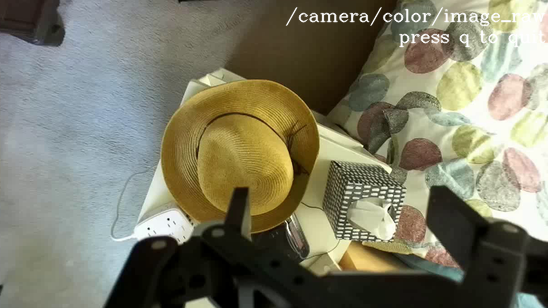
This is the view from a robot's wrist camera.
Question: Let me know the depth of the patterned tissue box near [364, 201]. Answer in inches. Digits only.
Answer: 22.9

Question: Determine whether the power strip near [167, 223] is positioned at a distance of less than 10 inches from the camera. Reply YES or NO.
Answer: NO

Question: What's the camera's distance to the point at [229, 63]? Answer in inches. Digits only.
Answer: 51.0

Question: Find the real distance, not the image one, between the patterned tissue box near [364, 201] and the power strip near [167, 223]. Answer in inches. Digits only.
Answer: 15.5

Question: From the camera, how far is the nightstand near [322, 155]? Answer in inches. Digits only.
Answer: 27.2

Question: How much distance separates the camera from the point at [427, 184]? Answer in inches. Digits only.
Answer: 32.1

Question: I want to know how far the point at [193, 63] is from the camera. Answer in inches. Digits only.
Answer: 50.8

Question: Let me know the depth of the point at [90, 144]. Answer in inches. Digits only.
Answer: 53.4

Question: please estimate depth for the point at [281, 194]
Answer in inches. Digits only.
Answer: 23.1

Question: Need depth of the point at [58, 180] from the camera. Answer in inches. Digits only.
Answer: 54.9

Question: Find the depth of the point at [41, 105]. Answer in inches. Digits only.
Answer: 51.1

